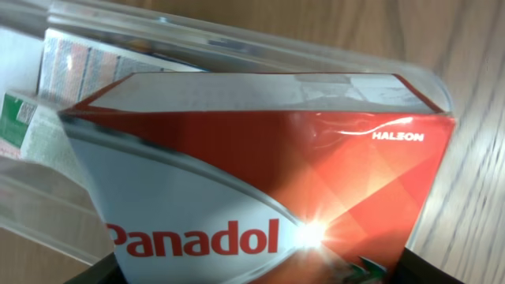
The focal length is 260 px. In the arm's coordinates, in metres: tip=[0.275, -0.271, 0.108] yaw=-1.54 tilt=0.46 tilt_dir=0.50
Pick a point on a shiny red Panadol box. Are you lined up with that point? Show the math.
Shiny red Panadol box: at (262, 172)
Where the gripper would land: (251, 232)
Offset right in the image ~ 0.012 m
Offset up in the image ~ 0.029 m
Image right, in the arm's axes = (cos(yaw), sin(yaw)) = (cos(-1.54), sin(-1.54)) = (0.031, -1.000)
Image up, in the arm's axes = (-sin(yaw), cos(yaw)) = (1.000, 0.031)
Move = offset right * image right + offset up * image up = 0.012 * (0.031, -1.000) + 0.029 * (1.000, 0.031) = (0.029, -0.011) m
New position = tip + move = (0.275, -0.271) + (0.029, -0.011) = (0.304, -0.282) m
Length of the move = sqrt(0.029**2 + (-0.011)**2) = 0.031 m
Lined up (within 0.02 m)? 0.031 >= 0.02, so no
